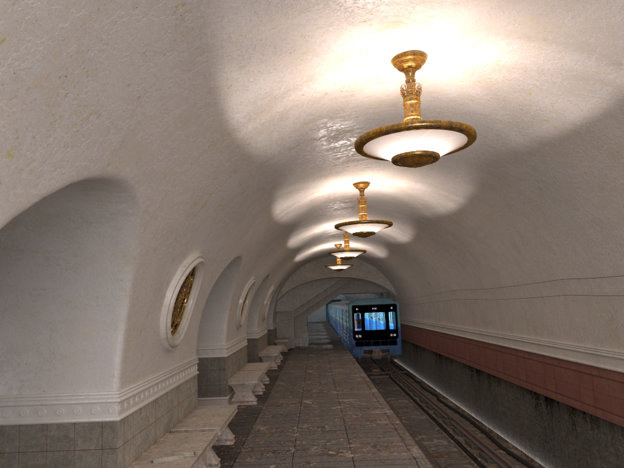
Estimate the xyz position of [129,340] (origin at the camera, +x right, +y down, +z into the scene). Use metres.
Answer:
(-1.74, 1.02, 5.15)

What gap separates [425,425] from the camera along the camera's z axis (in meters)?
13.5

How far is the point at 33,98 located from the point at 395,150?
272 cm

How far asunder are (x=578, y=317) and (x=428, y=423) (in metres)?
7.08

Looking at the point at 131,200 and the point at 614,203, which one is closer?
the point at 131,200

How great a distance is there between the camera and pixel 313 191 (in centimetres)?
919

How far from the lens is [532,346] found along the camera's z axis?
940cm

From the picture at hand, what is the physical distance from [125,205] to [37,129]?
1648mm

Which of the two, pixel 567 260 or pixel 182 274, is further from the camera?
pixel 567 260

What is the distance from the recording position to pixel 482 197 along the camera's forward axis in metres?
8.24

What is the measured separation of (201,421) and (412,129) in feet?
15.8

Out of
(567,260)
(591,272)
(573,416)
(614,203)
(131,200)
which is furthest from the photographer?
(573,416)

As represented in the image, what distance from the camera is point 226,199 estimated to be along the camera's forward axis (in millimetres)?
6378

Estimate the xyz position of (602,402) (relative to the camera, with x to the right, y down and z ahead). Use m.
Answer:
(3.85, 2.23, 7.16)

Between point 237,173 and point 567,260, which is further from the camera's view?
point 567,260

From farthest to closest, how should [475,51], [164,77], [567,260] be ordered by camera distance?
[567,260], [475,51], [164,77]

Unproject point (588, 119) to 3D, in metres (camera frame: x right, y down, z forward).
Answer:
(2.50, -1.04, 4.90)

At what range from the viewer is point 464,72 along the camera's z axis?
4870mm

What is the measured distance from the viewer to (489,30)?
4127mm

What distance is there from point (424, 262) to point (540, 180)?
875 centimetres

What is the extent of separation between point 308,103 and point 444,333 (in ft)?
39.4

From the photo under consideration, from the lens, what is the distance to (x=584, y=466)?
26.0ft

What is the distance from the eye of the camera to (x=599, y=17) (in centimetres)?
367
